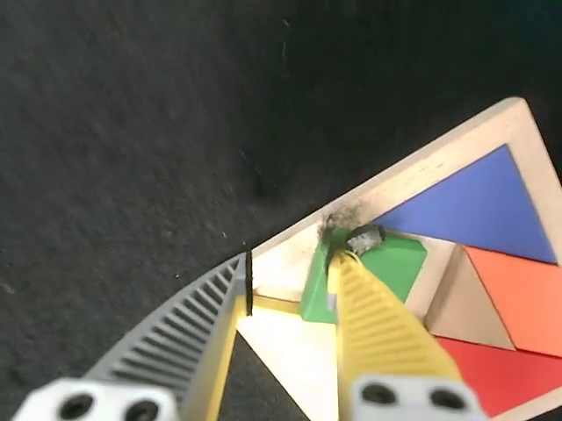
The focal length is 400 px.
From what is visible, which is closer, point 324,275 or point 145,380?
point 145,380

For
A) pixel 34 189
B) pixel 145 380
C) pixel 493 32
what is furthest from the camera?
pixel 34 189

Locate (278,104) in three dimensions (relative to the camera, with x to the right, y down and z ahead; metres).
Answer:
(0.002, -0.031, 0.123)

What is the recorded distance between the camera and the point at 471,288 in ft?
0.452

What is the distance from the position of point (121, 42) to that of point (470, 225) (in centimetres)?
12.3

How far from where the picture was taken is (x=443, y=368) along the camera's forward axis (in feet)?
0.265

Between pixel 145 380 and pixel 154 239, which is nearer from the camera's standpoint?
pixel 145 380

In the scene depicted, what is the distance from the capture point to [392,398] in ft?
0.242

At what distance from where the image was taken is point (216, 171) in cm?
13.2

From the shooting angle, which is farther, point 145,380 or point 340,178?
point 340,178

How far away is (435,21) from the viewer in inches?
4.47

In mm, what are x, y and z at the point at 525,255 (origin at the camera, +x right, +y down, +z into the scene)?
(86, 17, 135)

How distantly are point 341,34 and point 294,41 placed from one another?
1.4 cm

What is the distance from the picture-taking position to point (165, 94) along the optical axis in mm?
123

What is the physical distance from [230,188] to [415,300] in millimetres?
79

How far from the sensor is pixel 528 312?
14.1 centimetres

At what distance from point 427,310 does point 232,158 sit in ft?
0.297

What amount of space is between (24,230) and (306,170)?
10.1 cm

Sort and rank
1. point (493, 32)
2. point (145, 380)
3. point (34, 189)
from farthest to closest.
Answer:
1. point (34, 189)
2. point (493, 32)
3. point (145, 380)

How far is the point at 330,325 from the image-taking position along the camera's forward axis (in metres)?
0.147

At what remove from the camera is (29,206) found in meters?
0.138

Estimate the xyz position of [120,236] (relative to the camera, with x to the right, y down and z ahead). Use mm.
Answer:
(-53, 11, 141)

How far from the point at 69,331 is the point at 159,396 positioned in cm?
10.4
